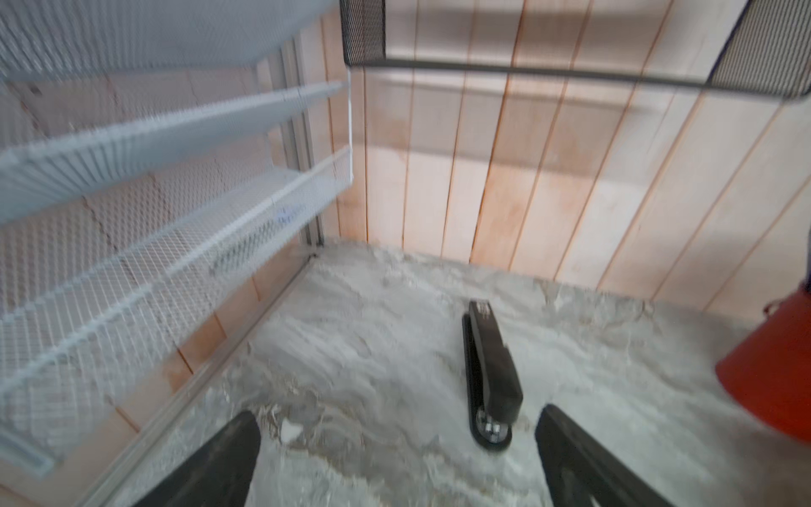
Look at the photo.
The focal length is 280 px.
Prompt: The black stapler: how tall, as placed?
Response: 5.9 centimeters

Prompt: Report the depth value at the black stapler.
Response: 23.5 centimeters

